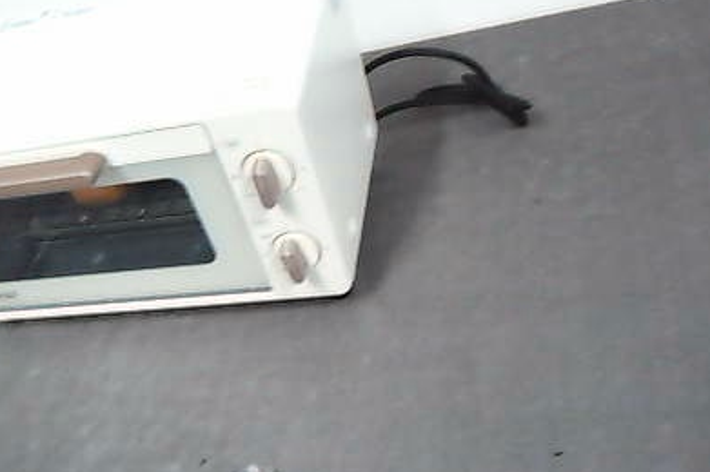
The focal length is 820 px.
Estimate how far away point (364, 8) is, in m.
0.86
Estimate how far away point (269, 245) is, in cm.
60.6
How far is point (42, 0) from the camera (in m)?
0.88
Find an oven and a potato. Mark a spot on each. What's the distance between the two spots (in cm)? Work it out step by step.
Oven: at (138, 157), depth: about 56.3 cm
Potato: at (95, 195), depth: about 60.2 cm
Offset in the image plane: about 4.2 cm
Depth offset = 60.2 - 56.3 = 3.9 cm
Total distance = sqrt(offset in the image plane^2 + depth offset^2) = sqrt(4.2^2 + 3.9^2) = 5.7 cm
